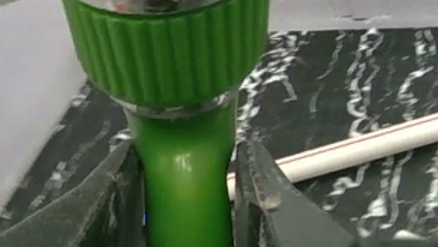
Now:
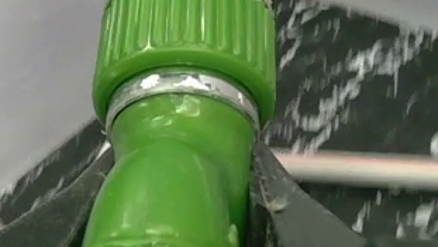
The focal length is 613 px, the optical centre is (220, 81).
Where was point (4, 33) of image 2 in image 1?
out of view
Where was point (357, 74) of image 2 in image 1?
[248, 91]
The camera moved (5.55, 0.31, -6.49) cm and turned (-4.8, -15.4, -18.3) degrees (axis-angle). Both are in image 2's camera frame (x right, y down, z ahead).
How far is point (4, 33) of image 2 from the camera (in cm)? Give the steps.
Match in image 1: out of view, so can't triangulate
Depth by eye ≈ 74.0 cm
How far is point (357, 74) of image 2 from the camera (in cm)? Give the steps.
Match in image 1: (248, 91)
Lens distortion: small
Corrected for the turn = (248, 91) rotated by (4.8, 15.4, 18.3) degrees = (420, 75)
Parallax in x = 420 - 357 = 63 px
Pixels from centre = 420 - 220 = 200 px
Depth = (focal length * move right - pixels from centre * move ahead) / parallax = (613 * 5.55 - 200 * (-6.49)) / 63 = (3402.15 - (-1298)) / 63 = 4700.15 / 63 = 74.6 cm
